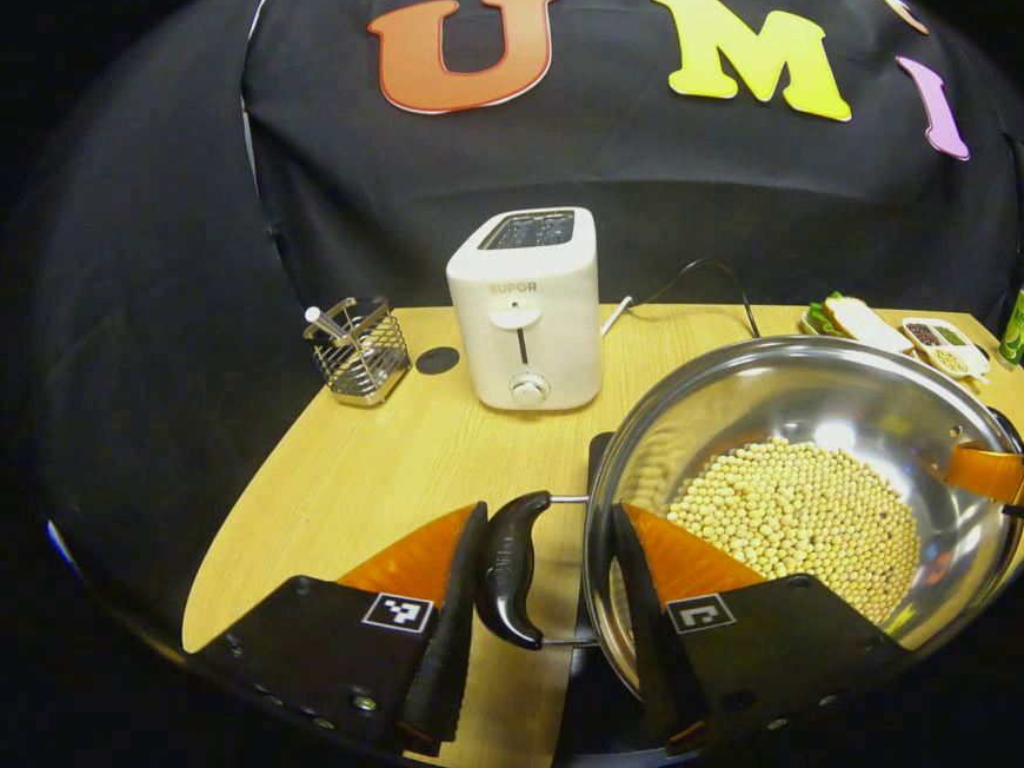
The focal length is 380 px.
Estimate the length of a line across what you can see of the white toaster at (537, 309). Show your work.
Actual size ≈ 10.6 cm
Opposite edges: (457, 314), (598, 306)
Size in the image = √((598 - 457)² + (314 - 306)²) = 141 px
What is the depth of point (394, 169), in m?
0.47
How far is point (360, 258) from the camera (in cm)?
54.5
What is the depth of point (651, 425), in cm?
17.5
